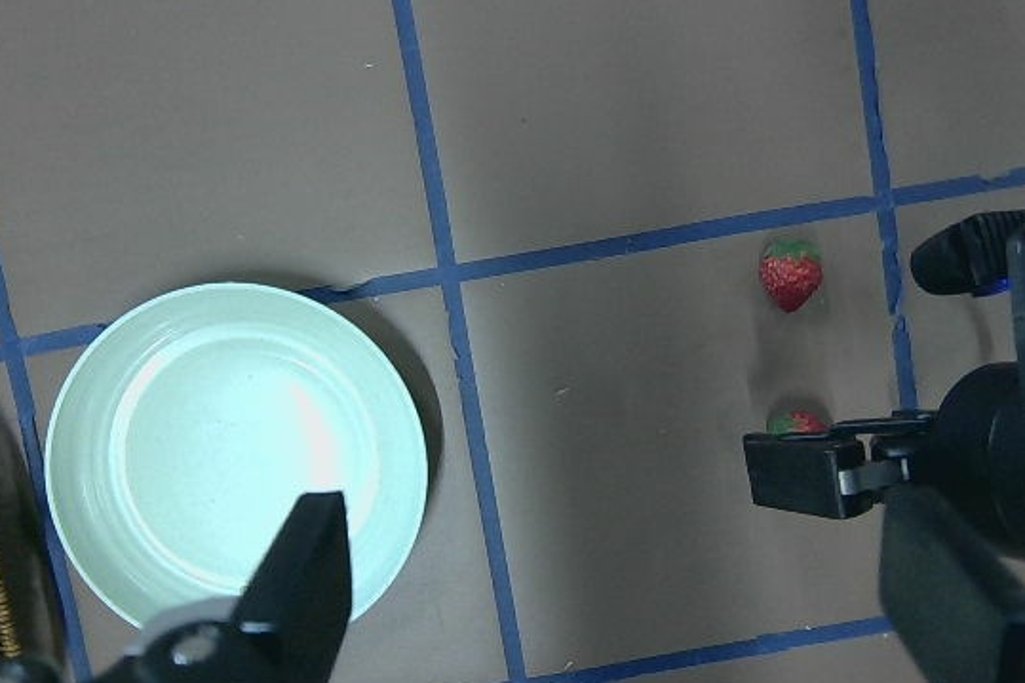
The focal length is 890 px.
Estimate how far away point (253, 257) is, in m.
0.460
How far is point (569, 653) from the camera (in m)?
0.486
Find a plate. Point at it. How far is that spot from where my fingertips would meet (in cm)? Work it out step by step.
Where the fingertips would meet: at (613, 511), depth ~ 15.9 cm
Plate: at (232, 398), depth ~ 46.0 cm
Ahead = object depth - fingertip depth = 46.0 - 15.9 = 30.1 cm
Right of the fingertips ~ -17.5 cm
Down from the fingertips ~ 1.5 cm
Total distance = sqrt(ahead**2 + right**2 + down**2) = sqrt(30.1**2 + (-17.5)**2 + 1.5**2) = 34.8 cm
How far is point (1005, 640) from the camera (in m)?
0.108
